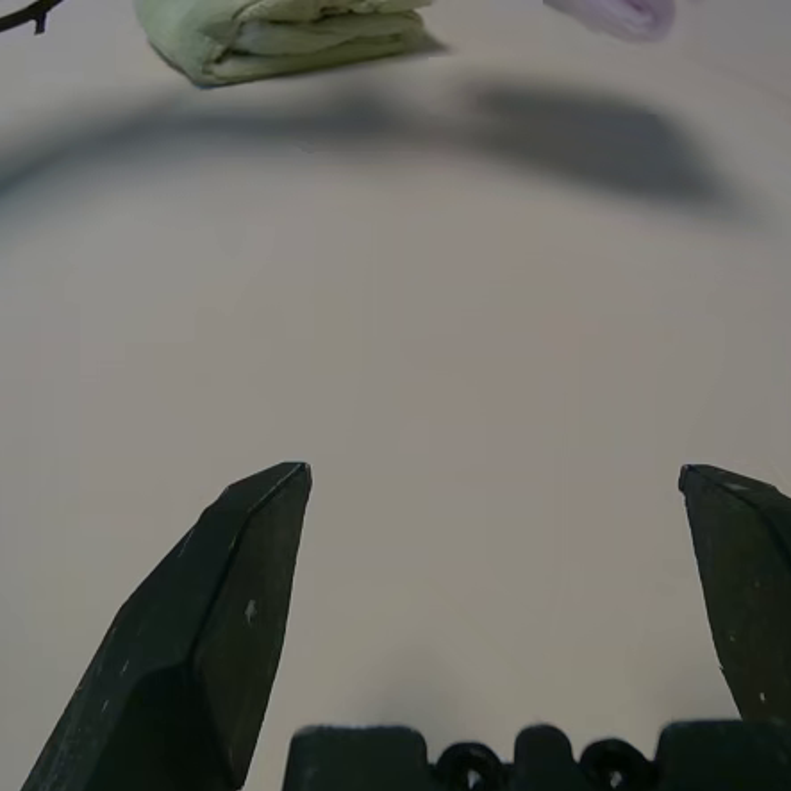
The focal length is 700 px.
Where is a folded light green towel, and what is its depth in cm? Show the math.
Pixel: (286, 38)
Edges: (150, 43), (420, 43)
Apparent size = 420 - 150 = 270 px
Real size ≈ 18.5 cm
Depth = focal length · real size / apparent size = 700 · 18.5 / 270 = 48.0 cm
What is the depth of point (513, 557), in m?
0.206
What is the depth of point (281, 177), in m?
0.354
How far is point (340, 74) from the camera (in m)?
0.454
